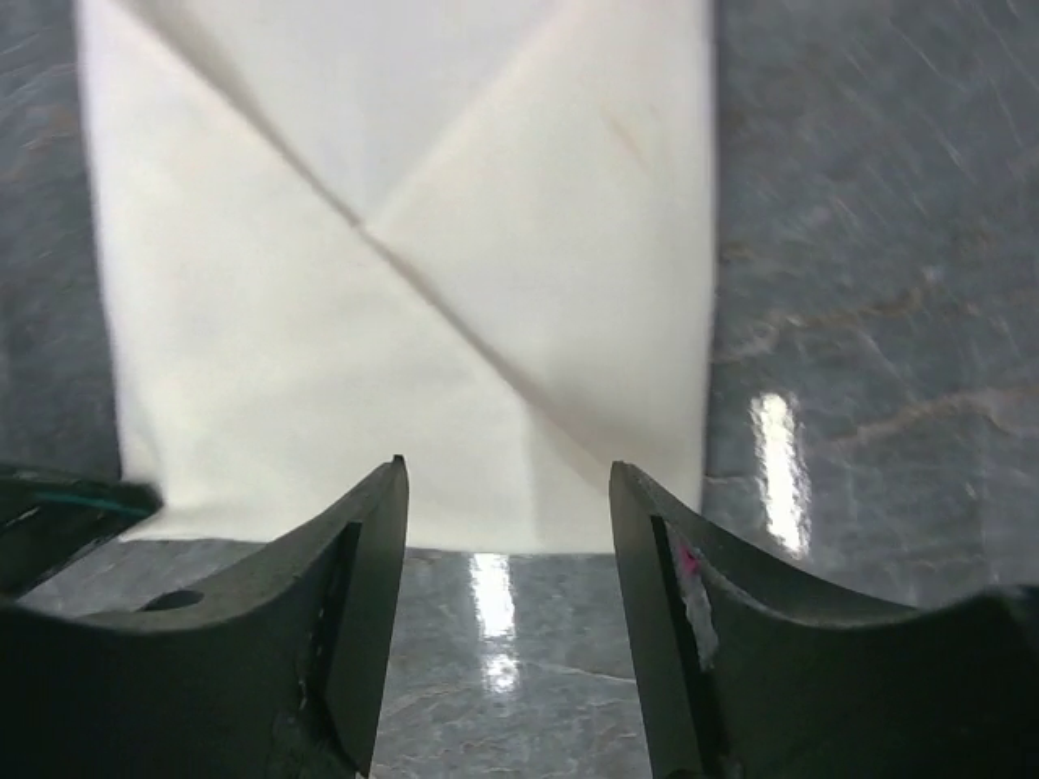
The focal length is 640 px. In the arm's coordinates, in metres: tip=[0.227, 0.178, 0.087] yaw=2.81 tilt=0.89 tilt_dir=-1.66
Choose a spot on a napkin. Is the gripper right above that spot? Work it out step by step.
Napkin: at (409, 228)
Where the gripper would land: (569, 448)
Offset right in the image ≈ -0.058 m
Offset up in the image ≈ 0.079 m
Image right, in the arm's axes = (cos(yaw), sin(yaw)) = (cos(2.81), sin(2.81)) = (-0.946, 0.326)
Image up, in the arm's axes = (-sin(yaw), cos(yaw)) = (-0.326, -0.946)
Move = offset right × image right + offset up × image up = -0.058 × (-0.946, 0.326) + 0.079 × (-0.326, -0.946) = (0.029, -0.094) m
Target = tip + move = (0.227, 0.178) + (0.029, -0.094) = (0.256, 0.084) m
Distance to move = √(0.029² + (-0.094)²) = 0.098 m
Lined up (within 0.02 m)? 0.098 ≥ 0.02, so no
